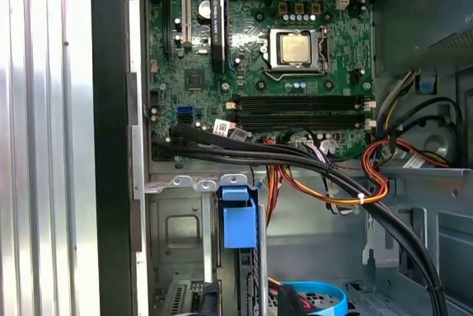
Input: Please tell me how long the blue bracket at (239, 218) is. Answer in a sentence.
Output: A ruler laid along the blue bracket at (239, 218) would read about 0.040 m.
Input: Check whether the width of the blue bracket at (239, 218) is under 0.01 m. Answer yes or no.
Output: no
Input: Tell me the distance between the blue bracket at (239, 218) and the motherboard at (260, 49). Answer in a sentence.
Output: A string stretched from the blue bracket at (239, 218) to the motherboard at (260, 49) would measure 0.213 m.
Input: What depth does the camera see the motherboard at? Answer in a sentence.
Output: Looking through the camera, the motherboard is about 0.349 m away.
